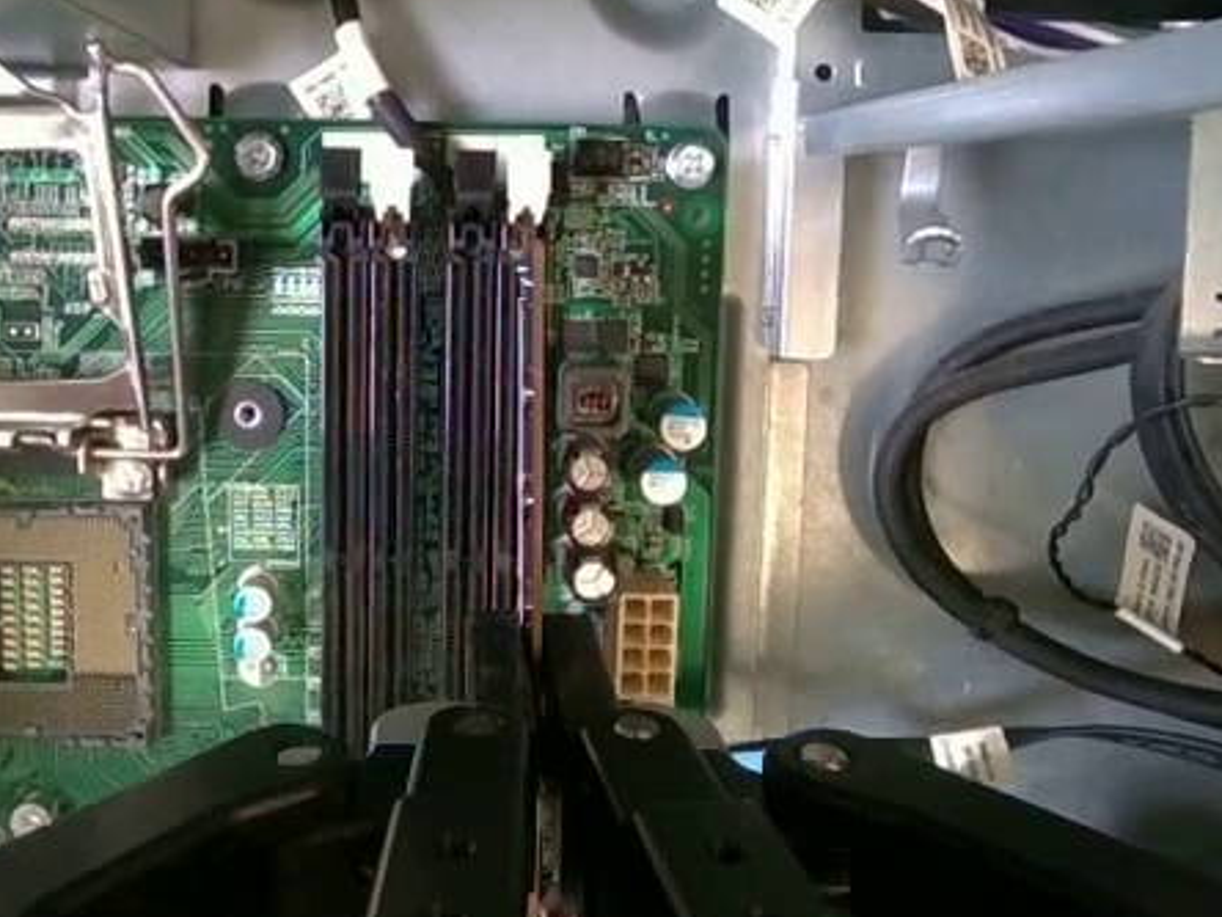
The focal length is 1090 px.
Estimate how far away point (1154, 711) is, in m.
0.198
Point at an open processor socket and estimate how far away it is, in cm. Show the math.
Pixel: (28, 612)
Endpoints: (33, 510), (33, 733)
Size in the image = 733 - 510 = 223 px
Real size ~ 4.0 cm
Depth = focal length * real size / size in the image = 1090 * 4.0 / 223 = 19.6 cm
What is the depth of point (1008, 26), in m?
0.177
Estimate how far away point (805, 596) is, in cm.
20.5
